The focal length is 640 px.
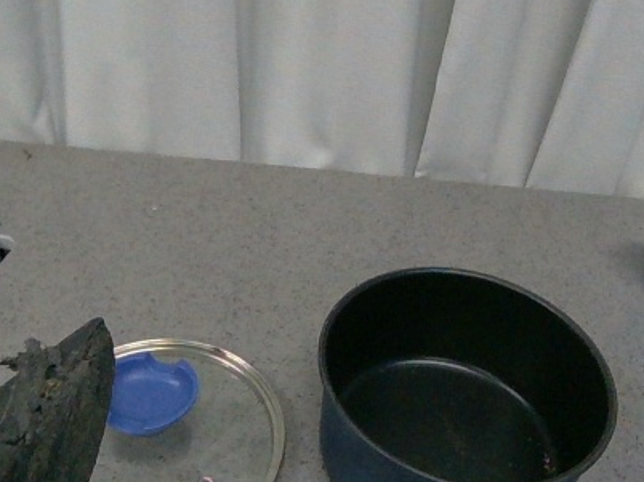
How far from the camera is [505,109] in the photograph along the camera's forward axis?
67.2 centimetres

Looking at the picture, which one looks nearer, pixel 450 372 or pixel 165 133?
pixel 450 372

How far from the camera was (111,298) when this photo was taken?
0.525m

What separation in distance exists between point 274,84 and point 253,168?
99mm

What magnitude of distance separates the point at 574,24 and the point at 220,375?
471 millimetres

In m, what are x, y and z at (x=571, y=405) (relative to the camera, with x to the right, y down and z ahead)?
(0.154, 0.102, 0.397)

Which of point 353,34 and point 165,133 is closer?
point 353,34

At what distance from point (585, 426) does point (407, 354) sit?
13.1cm

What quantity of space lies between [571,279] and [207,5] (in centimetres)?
43.5

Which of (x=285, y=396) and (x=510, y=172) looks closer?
(x=285, y=396)

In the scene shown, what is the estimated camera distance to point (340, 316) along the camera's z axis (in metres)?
0.399

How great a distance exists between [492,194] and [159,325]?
0.391 m

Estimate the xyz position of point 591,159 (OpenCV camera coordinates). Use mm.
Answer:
(291, -88, 689)

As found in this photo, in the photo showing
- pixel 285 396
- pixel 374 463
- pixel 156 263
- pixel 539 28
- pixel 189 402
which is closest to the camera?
pixel 374 463

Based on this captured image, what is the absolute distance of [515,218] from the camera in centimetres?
66.5

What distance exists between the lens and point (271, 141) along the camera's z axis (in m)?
0.717

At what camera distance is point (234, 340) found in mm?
492

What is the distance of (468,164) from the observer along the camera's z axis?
0.706 meters

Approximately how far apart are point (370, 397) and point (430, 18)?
38.1 cm

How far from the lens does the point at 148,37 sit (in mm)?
650

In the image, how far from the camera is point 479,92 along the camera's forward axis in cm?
64.8

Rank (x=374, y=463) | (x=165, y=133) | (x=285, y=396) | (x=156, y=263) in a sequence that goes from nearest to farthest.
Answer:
(x=374, y=463)
(x=285, y=396)
(x=156, y=263)
(x=165, y=133)

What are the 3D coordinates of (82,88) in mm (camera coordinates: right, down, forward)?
(-263, -167, 694)
